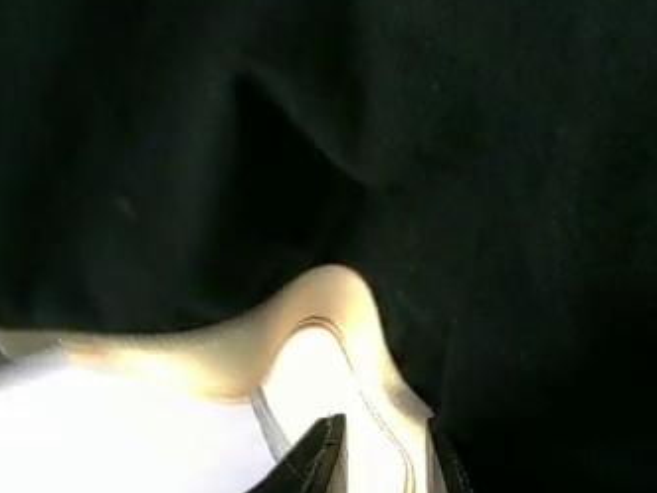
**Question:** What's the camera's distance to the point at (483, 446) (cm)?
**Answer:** Approximately 12.1 cm

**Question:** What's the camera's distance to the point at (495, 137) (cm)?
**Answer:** Approximately 9.1 cm

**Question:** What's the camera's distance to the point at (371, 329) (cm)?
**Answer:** Approximately 15.5 cm

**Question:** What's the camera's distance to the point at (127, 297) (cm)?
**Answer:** Approximately 14.7 cm

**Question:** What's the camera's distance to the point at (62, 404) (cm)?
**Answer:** Approximately 58.0 cm

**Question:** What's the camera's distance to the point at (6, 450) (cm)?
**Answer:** Approximately 57.4 cm

